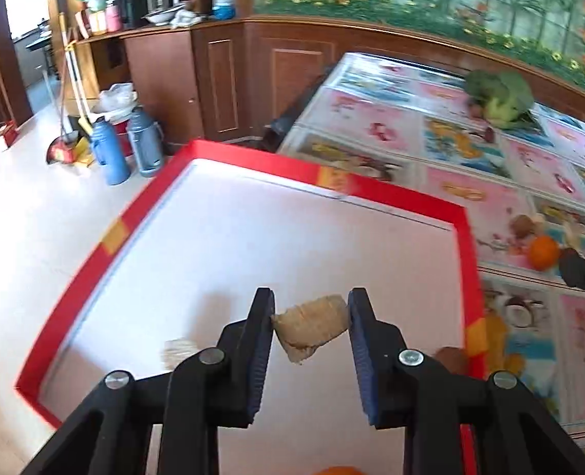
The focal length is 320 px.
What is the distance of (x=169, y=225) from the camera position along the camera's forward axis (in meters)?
0.244

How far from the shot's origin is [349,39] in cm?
111.6

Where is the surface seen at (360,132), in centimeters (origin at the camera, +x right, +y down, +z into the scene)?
(8.5, -13.1, 37.6)

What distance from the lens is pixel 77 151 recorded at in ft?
5.404

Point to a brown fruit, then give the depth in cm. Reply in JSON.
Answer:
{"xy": [452, 358], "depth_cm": 16.6}

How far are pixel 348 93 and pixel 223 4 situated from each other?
1093mm

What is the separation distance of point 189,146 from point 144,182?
4.665 feet

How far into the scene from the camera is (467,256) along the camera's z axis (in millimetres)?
222

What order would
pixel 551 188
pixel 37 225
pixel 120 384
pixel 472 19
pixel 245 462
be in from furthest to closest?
pixel 37 225 → pixel 472 19 → pixel 551 188 → pixel 245 462 → pixel 120 384

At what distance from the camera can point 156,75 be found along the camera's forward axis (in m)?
1.294

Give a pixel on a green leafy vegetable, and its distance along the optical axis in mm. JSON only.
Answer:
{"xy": [500, 96], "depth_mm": 390}

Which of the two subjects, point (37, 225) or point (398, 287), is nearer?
point (398, 287)

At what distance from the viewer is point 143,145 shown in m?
1.392

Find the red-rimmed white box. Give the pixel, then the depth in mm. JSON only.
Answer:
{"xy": [261, 240], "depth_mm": 241}

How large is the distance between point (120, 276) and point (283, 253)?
125mm

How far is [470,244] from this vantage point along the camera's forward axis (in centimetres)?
22.3

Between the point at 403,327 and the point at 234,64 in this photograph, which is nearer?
the point at 403,327

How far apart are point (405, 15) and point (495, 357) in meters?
1.363

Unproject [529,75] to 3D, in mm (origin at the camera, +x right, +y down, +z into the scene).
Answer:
(1015, -685, 941)

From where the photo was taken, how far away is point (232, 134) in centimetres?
156.7
